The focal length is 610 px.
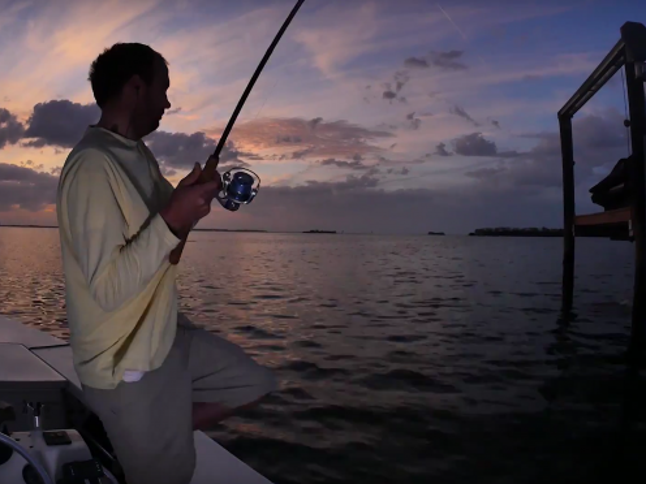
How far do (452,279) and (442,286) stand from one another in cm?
440

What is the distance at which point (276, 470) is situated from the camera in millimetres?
5693

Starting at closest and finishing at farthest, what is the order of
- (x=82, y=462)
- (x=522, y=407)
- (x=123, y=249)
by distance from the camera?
(x=123, y=249), (x=82, y=462), (x=522, y=407)

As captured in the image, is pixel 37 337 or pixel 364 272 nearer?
pixel 37 337

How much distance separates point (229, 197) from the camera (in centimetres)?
232

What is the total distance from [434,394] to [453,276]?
70.3 ft

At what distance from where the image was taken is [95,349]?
2.19 metres

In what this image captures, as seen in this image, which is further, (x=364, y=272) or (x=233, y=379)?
(x=364, y=272)

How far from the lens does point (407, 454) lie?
5974 millimetres

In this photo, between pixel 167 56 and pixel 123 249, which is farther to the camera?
pixel 167 56

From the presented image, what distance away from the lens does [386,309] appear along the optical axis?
646 inches

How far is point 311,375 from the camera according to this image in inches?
357

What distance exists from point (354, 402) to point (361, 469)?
200 centimetres

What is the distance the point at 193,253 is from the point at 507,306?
3529 cm

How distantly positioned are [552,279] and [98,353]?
91.5 feet

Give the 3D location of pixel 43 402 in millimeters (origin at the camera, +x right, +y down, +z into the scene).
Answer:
(-1877, 1082, 4122)

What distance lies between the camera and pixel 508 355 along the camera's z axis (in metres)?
10.5

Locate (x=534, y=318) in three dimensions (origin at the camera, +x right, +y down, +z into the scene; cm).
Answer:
(520, 187, 1490)

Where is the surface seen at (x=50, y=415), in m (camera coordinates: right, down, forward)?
(-1.84, 1.17, 4.14)

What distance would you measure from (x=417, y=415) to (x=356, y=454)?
4.59 feet

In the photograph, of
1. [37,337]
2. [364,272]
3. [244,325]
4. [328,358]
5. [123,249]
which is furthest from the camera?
[364,272]

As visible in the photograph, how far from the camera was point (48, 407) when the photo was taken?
4.14 metres

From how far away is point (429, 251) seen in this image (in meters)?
70.8
